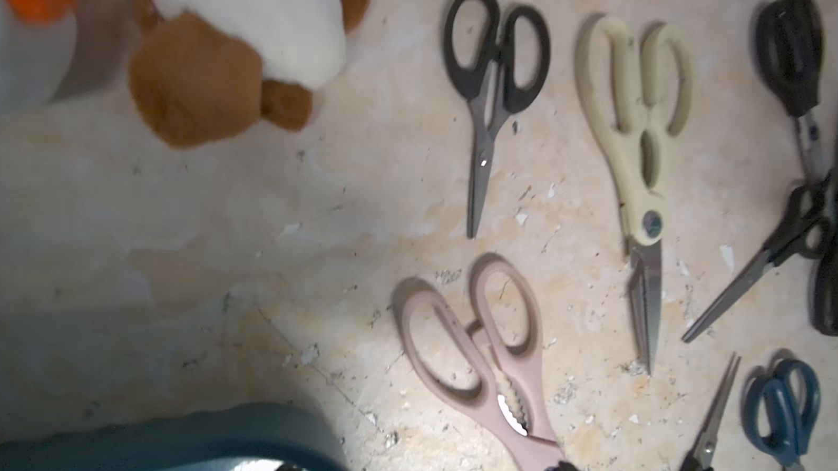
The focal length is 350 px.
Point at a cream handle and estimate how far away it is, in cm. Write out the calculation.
Pixel: (636, 75)
Edge pixels: (634, 37), (634, 241)
Apparent size = 241 - 37 = 204 px
Physical size: about 11.7 cm
Distance = focal length * physical size / apparent size = 350 * 11.7 / 204 = 20.1 cm
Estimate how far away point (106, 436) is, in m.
0.14
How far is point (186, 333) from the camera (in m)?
0.15
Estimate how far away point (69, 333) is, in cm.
14.1
